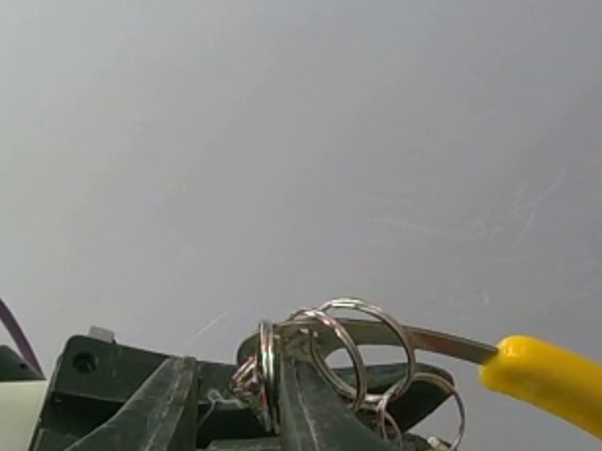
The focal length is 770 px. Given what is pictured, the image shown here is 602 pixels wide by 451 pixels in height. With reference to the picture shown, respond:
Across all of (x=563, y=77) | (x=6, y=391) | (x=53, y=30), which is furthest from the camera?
(x=563, y=77)

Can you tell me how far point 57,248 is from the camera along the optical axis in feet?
2.56

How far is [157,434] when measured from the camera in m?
0.10

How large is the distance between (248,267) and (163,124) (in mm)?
169

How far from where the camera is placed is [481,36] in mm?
799

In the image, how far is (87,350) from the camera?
0.24m

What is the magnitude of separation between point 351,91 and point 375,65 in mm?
34

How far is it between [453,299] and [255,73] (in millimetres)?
311

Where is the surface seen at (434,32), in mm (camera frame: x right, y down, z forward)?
(132, -191, 794)

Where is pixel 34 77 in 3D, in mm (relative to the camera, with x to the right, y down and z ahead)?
(-265, -147, 761)

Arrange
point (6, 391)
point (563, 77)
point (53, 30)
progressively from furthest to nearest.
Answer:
point (563, 77) > point (53, 30) > point (6, 391)

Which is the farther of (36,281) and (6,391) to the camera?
(36,281)

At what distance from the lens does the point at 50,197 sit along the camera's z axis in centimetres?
77.4

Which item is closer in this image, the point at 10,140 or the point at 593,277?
the point at 10,140

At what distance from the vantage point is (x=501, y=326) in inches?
32.72

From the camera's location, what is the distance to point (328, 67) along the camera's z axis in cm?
78.7

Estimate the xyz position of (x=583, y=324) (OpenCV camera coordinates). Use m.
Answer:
(0.301, 0.107, 0.839)

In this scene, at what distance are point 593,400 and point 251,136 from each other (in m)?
0.66

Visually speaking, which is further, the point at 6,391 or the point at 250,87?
the point at 250,87

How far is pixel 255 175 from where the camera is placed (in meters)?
0.79

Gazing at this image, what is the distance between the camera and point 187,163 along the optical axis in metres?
0.78

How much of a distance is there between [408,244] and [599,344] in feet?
0.78

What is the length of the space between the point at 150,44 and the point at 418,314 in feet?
1.28
